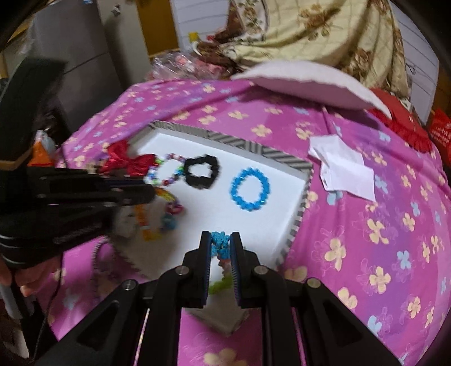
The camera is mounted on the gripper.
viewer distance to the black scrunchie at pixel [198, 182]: 0.25 metres
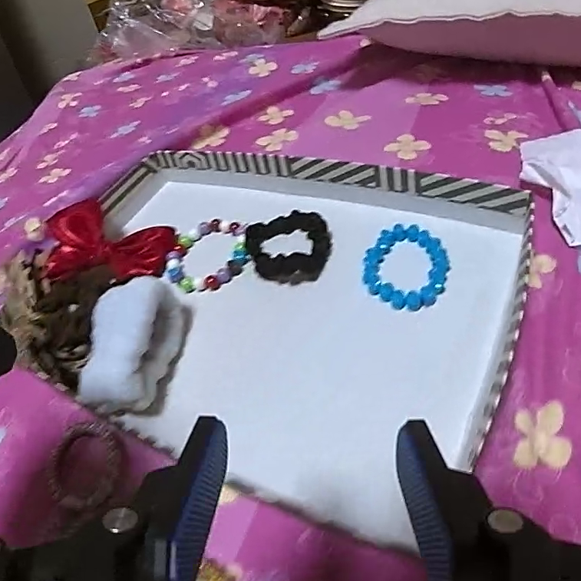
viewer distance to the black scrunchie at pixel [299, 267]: 0.30 metres
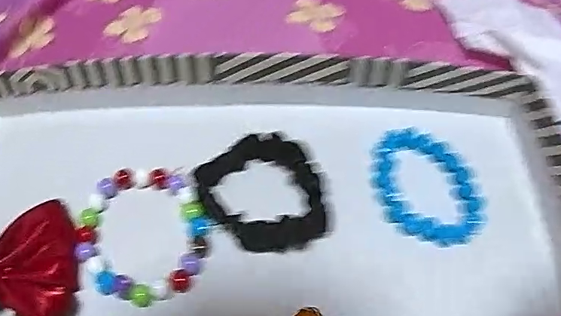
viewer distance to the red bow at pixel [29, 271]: 0.17 metres
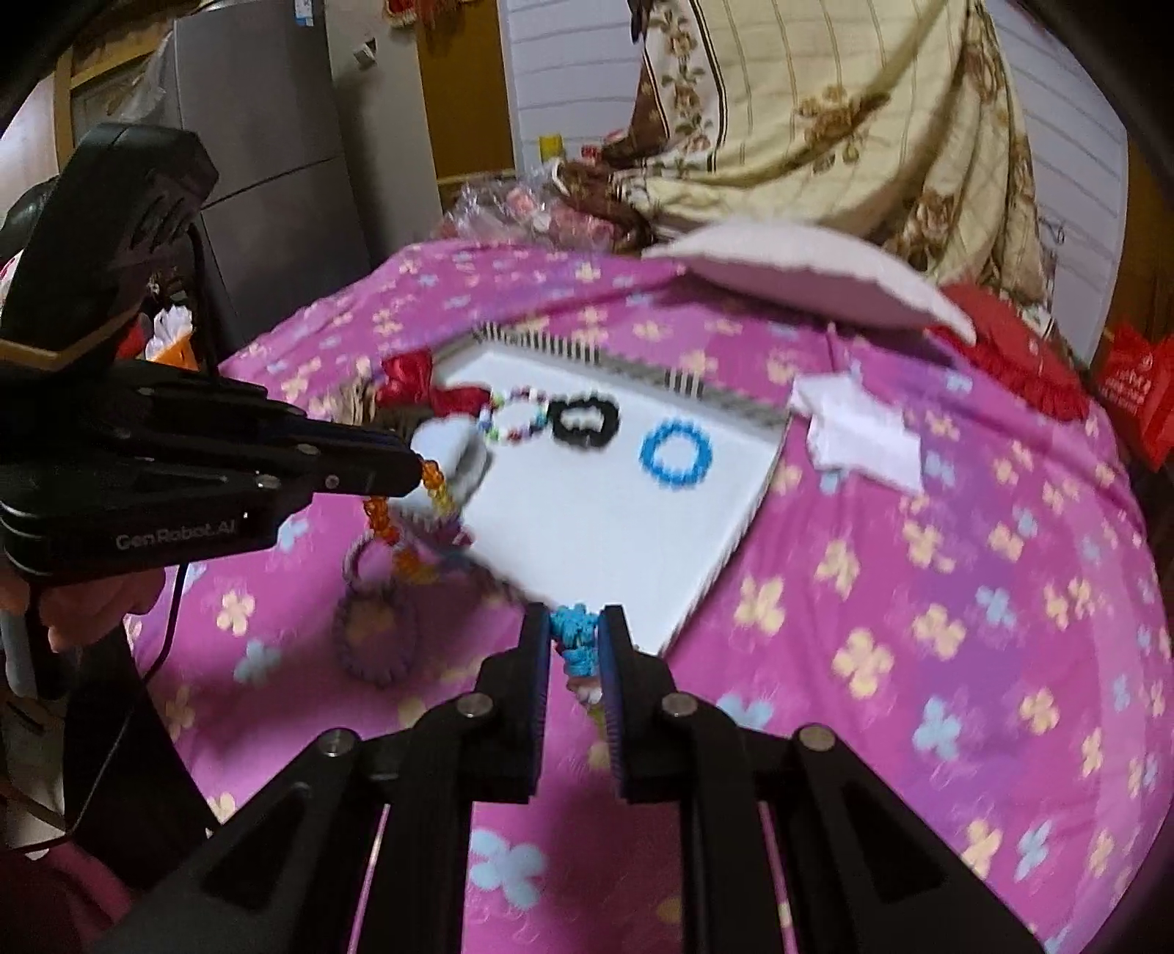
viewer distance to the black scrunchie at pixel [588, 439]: 0.35 metres
